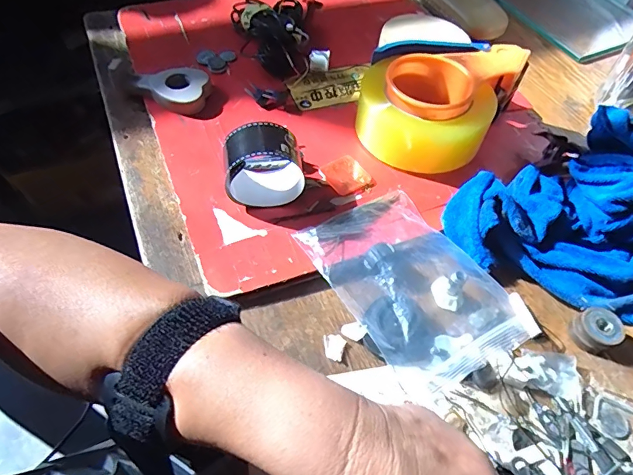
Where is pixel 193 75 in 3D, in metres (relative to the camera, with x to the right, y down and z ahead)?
(-0.121, -0.159, 0.438)

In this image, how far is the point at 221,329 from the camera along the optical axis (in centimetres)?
20.7

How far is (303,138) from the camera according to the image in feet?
1.415

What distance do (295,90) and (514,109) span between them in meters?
0.232

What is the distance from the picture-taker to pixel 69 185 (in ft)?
3.751

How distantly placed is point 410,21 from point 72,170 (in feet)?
3.049

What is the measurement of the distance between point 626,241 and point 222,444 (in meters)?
0.351

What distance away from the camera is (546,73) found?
1.786ft

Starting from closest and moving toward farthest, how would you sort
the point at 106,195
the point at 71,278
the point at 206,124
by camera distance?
the point at 71,278 < the point at 206,124 < the point at 106,195

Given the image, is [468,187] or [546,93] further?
[546,93]

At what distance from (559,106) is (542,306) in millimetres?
271

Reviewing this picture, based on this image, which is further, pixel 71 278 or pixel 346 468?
pixel 71 278

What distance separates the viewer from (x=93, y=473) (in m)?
0.419

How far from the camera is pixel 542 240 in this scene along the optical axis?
35.6 cm

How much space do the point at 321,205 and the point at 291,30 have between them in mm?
206

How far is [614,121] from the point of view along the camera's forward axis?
394 mm

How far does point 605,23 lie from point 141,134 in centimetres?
66.7

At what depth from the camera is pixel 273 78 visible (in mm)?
467

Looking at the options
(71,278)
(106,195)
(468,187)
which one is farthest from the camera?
(106,195)

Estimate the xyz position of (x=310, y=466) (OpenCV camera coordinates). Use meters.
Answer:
(-0.003, 0.093, 0.182)

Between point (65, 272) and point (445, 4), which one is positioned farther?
point (445, 4)

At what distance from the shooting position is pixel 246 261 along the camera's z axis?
1.113ft

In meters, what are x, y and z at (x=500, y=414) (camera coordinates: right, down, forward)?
(0.122, 0.117, 0.300)
